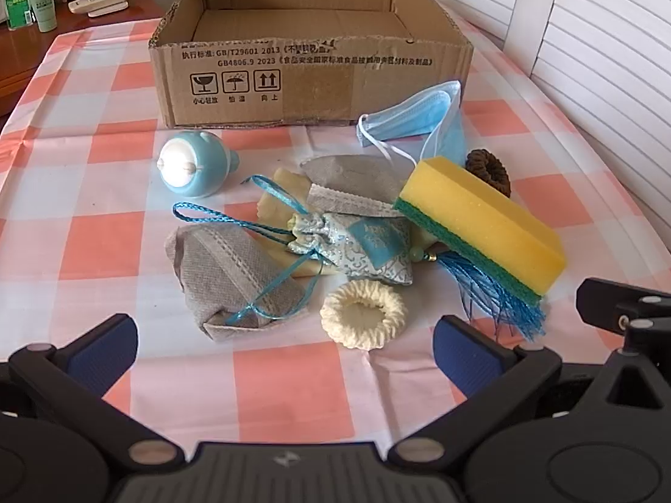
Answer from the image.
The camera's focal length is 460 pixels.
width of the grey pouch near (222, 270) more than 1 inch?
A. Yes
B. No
A
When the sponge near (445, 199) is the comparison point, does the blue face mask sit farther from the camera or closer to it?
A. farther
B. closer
A
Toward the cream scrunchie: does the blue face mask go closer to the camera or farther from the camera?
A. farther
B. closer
B
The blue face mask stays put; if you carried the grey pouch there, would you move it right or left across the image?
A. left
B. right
B
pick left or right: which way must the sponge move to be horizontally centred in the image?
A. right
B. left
B
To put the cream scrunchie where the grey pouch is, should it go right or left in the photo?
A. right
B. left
B
